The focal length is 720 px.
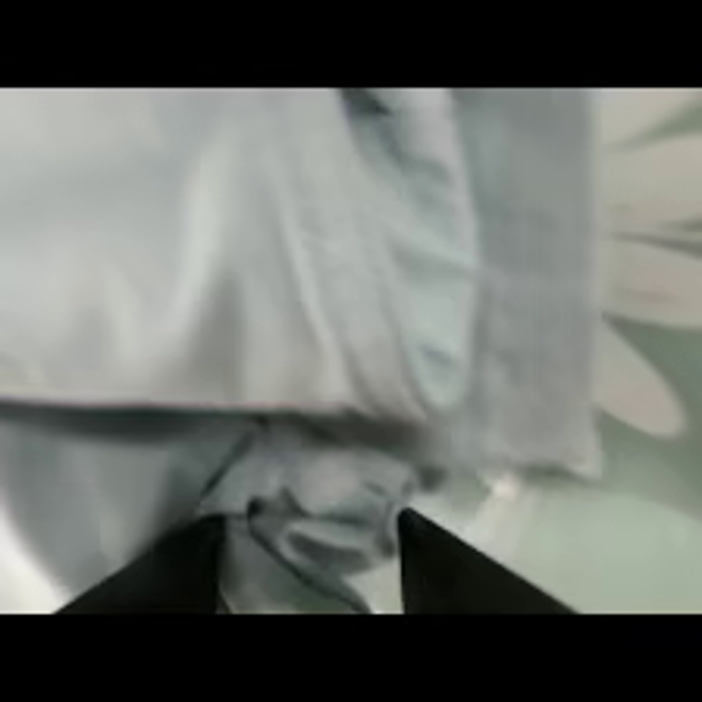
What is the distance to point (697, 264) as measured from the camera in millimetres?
131
